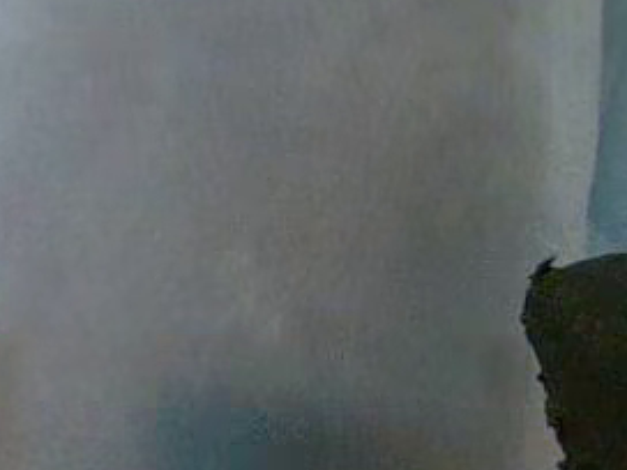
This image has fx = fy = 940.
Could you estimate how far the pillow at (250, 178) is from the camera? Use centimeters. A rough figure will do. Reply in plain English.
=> Around 15 centimetres.
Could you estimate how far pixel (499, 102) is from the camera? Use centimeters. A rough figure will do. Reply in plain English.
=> Around 17 centimetres.
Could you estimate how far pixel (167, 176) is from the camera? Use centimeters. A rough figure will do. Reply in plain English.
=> Around 15 centimetres.
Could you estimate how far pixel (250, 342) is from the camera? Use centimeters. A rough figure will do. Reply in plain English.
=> Around 14 centimetres.
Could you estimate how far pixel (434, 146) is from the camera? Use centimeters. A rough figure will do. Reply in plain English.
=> Around 16 centimetres.
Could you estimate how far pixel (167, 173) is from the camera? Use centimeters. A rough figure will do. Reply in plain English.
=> Around 15 centimetres.
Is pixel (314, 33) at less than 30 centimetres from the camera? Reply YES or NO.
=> YES
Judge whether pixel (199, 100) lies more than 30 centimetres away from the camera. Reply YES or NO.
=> NO
